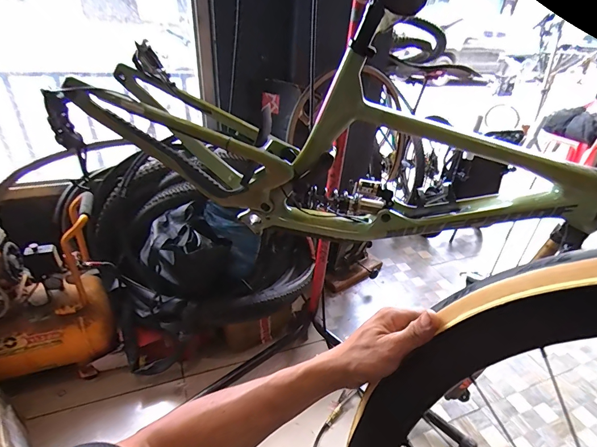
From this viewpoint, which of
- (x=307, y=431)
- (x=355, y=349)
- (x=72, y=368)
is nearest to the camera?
(x=355, y=349)

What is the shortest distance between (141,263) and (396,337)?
1.165 metres

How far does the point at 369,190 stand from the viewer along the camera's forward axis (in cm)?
79.7

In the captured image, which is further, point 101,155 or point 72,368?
point 101,155

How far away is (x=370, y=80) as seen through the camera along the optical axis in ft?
4.936

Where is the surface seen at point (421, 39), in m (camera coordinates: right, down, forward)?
(0.780, -1.143, 2.298)

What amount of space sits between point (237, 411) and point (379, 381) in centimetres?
15.9

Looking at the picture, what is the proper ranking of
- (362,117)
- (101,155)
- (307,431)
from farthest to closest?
(101,155)
(307,431)
(362,117)

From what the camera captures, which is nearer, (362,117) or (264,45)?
(362,117)

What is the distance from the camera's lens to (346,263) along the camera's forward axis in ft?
5.728

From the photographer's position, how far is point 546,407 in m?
1.245

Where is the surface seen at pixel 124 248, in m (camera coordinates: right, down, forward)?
(-0.622, 0.097, 1.302)

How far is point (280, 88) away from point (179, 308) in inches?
34.68

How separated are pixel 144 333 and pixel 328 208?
33.10 inches

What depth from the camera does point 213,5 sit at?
1.235m

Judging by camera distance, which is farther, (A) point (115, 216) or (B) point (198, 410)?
(A) point (115, 216)

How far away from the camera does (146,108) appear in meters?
0.719

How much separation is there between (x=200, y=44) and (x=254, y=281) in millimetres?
855

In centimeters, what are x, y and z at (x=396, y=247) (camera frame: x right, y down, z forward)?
(56.9, 14.7, 202.6)

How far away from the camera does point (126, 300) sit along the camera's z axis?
1.241 meters

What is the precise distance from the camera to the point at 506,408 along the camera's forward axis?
1243 millimetres

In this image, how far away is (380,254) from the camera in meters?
2.023

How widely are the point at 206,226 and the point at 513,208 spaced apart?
0.894 meters
